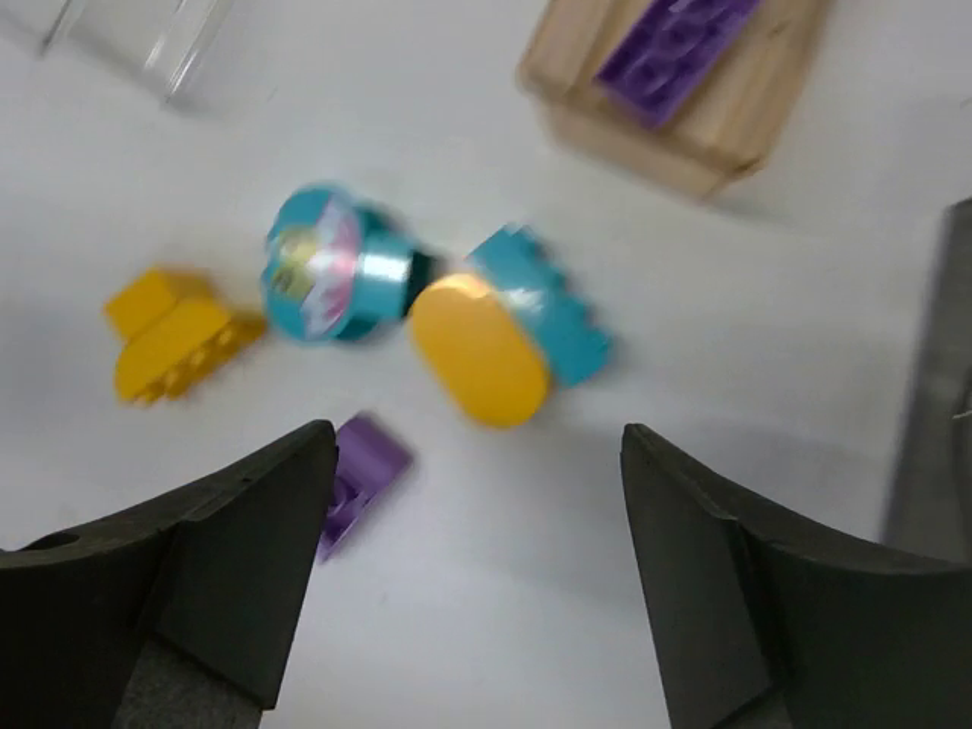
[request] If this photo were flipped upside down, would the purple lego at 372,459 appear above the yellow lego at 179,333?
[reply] yes
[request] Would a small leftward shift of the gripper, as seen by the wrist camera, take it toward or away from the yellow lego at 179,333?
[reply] toward
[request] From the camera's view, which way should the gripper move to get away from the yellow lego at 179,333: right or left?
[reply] right
